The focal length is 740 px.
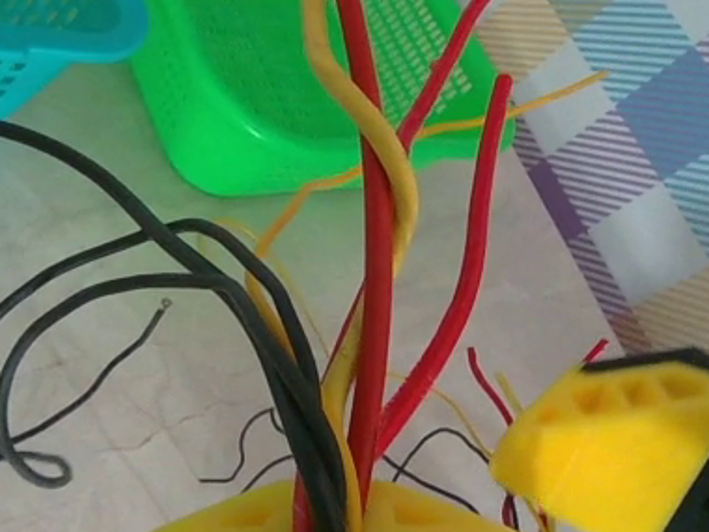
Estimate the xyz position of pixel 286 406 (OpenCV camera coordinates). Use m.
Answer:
(-0.007, 0.014, 0.074)

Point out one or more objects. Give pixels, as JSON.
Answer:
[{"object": "cables", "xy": [368, 224]}]

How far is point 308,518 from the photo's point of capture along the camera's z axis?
74 millimetres

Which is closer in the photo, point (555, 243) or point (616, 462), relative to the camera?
point (616, 462)

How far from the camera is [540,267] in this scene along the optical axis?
62.7 cm

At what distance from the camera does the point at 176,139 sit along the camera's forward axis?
1.328 ft

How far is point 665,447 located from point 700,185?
1.778 ft

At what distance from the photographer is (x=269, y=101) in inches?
20.03

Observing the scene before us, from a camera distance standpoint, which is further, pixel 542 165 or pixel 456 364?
pixel 542 165

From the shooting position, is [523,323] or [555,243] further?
[555,243]

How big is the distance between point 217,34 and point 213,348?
242mm

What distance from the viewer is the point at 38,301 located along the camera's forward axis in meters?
0.339

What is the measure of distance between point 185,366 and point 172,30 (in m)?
0.167

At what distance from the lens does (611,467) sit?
0.621ft

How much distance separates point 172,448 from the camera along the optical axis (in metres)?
0.345

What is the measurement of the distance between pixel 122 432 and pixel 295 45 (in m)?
0.341

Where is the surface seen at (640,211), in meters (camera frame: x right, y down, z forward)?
(0.272, -0.052, 0.705)

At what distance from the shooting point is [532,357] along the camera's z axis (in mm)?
558
